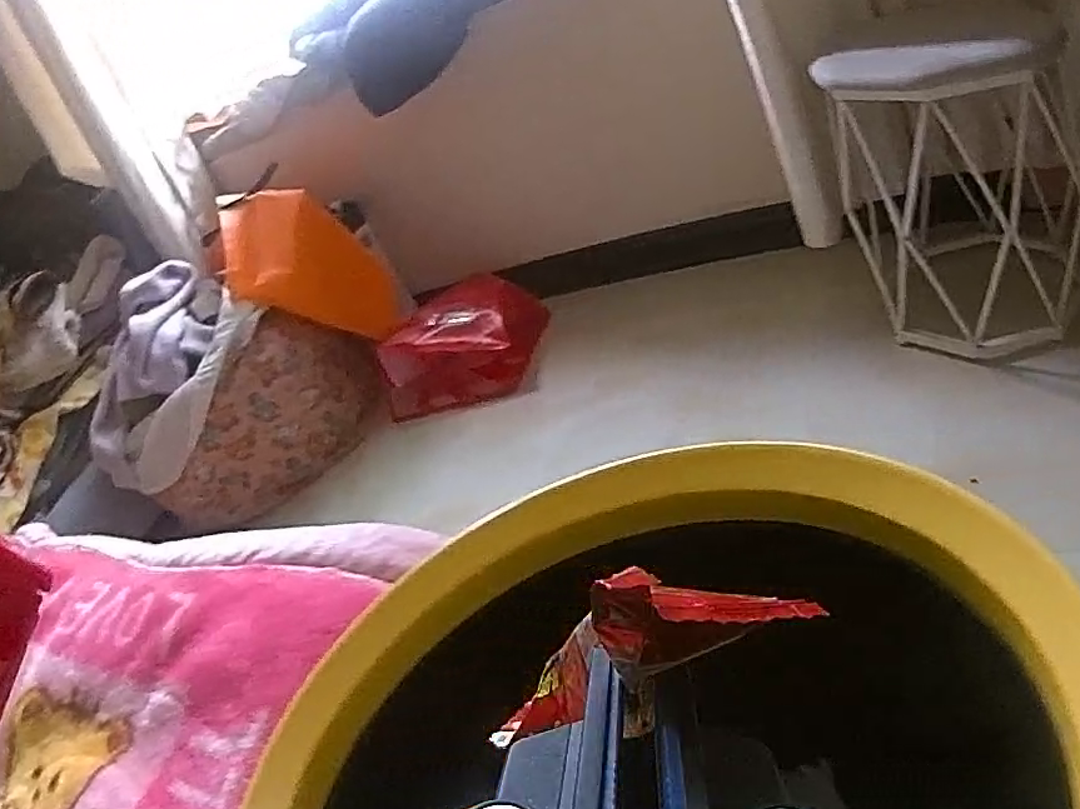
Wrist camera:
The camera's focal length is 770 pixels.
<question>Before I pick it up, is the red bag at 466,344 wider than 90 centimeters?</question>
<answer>No</answer>
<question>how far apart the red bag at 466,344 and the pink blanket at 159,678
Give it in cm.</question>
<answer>About 117.2 centimeters</answer>
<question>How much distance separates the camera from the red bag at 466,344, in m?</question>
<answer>About 1.456 meters</answer>
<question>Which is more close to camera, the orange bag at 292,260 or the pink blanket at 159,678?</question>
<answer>The pink blanket</answer>
